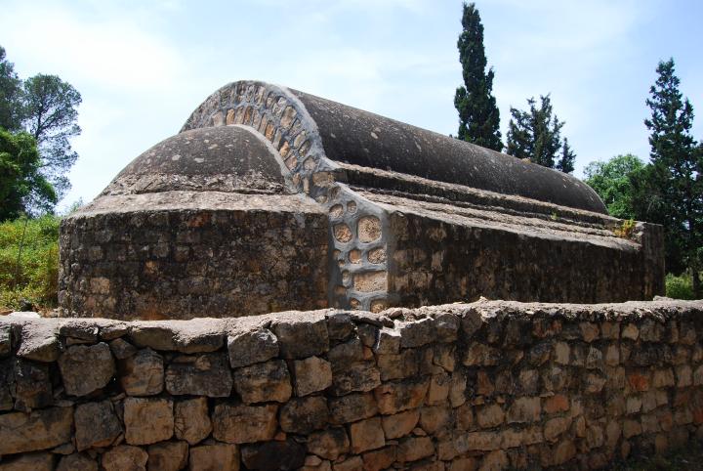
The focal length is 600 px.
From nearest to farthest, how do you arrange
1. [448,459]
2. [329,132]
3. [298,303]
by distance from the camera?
[448,459]
[298,303]
[329,132]

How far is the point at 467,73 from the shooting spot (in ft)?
77.3

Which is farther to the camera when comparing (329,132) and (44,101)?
(44,101)

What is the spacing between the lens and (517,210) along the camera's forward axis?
896cm

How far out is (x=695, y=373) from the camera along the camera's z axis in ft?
15.8

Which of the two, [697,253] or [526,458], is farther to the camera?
[697,253]

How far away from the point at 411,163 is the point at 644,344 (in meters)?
3.98

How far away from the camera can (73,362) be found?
7.97 ft

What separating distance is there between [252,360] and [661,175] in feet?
73.7

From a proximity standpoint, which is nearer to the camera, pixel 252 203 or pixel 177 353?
pixel 177 353

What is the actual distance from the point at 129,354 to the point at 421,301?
353cm

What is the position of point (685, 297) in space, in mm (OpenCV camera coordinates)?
(10880, 2017, 19547)

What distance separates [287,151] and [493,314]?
13.0ft

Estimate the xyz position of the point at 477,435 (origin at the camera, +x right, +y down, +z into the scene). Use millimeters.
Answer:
(721, 1138, 3424)

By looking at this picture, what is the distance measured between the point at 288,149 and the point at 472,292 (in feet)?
8.54

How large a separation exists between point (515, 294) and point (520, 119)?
24169 mm

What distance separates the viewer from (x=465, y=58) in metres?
23.7

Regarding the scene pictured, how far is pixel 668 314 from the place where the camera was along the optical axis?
4613 millimetres

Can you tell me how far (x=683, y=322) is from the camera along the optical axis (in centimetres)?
474

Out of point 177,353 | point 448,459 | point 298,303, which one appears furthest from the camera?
point 298,303

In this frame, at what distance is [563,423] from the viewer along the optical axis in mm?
3842

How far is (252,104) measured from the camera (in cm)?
748

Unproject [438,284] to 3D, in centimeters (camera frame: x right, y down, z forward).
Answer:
(85, 48, 585)
